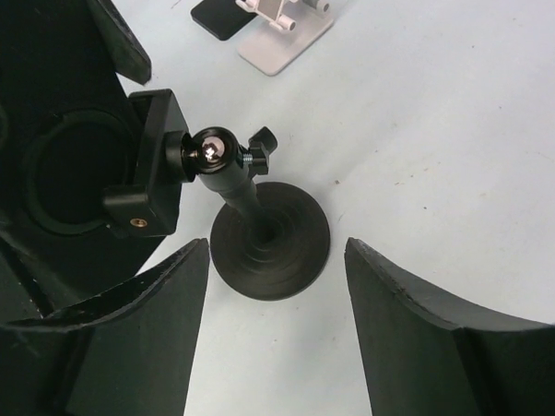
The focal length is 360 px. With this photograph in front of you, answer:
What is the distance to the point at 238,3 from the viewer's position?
379 mm

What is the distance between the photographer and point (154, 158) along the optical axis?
6.47 inches

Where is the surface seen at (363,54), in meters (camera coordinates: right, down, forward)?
(0.097, -0.172, 0.403)

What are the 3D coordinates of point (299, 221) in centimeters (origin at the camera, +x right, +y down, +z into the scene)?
(2.0, 1.3, 33.3)

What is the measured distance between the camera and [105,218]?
0.17 metres

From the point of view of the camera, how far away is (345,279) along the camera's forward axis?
31.9 centimetres

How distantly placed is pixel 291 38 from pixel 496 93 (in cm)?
23.0

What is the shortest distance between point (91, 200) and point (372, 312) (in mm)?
129

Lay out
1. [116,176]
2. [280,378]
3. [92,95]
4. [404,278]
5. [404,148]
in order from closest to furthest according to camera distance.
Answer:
[404,278], [92,95], [116,176], [280,378], [404,148]

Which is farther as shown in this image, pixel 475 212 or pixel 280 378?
pixel 475 212

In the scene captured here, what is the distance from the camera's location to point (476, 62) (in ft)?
1.24

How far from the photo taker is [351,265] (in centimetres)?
14.0

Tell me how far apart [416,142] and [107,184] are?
0.959ft

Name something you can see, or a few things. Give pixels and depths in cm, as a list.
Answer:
- phone (63, 175): 14.5 cm
- white stand (285, 23): 36.8 cm

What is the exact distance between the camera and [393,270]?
0.345 ft

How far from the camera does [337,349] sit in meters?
0.30

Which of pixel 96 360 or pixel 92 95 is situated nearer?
pixel 96 360

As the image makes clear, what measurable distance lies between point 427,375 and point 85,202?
0.489 feet
